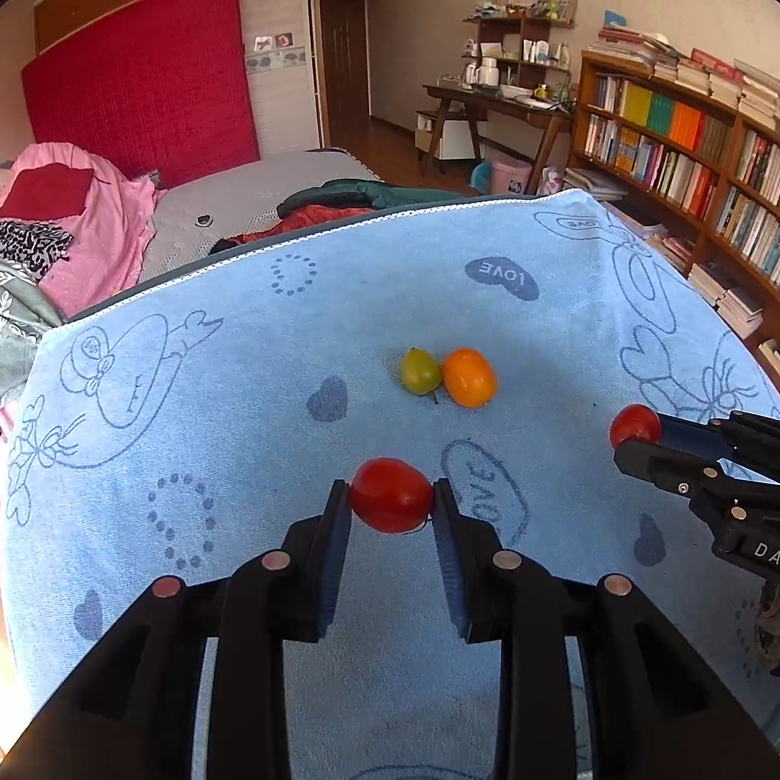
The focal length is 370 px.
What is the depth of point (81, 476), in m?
0.206
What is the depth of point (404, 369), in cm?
25.0
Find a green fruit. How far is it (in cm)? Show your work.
Position in the image: (420, 371)
Edge pixels: (417, 347), (422, 395)
Size in the image = sqrt((422 - 417)^2 + (395 - 347)^2) = 48 px
Physical size: about 3.3 cm
Distance = focal length * physical size / size in the image = 370 * 3.3 / 48 = 25.4 cm
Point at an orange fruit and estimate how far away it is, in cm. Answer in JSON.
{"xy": [469, 377], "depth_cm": 23.7}
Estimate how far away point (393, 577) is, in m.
0.189
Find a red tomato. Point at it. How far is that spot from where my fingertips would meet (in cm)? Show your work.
Where the fingertips would meet: at (390, 492), depth: about 13.1 cm
Red tomato: at (388, 494), depth: about 11.2 cm
Ahead = object depth - fingertip depth = 11.2 - 13.1 = -1.9 cm
Right of the fingertips: about -0.1 cm
Down from the fingertips: about -0.4 cm
Straight-line distance = sqrt(ahead^2 + right^2 + down^2) = sqrt((-1.9)^2 + (-0.1)^2 + (-0.4)^2) = 1.9 cm
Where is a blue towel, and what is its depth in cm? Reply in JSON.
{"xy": [274, 359], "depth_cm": 27.7}
